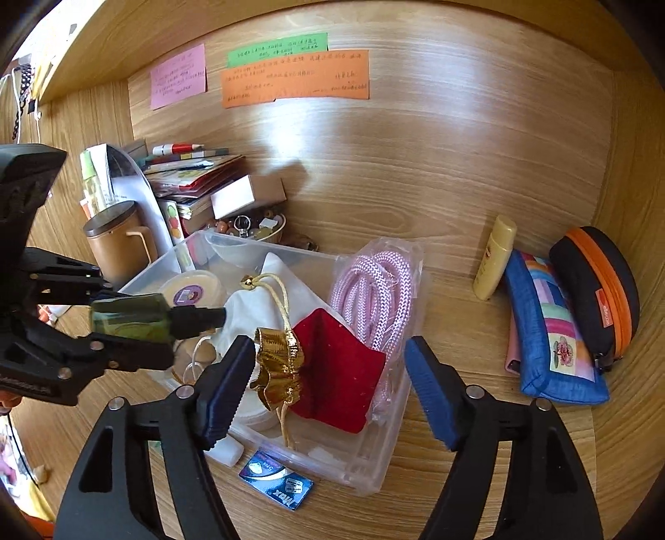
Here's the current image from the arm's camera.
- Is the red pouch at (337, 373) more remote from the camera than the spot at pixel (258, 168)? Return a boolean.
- false
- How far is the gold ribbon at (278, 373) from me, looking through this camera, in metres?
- 0.123 metres
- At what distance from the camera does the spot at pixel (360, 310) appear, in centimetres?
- 16.8 centimetres
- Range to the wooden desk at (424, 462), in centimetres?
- 14.3 centimetres
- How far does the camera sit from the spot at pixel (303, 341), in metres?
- 0.129 metres
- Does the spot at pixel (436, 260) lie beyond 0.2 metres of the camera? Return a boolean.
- true
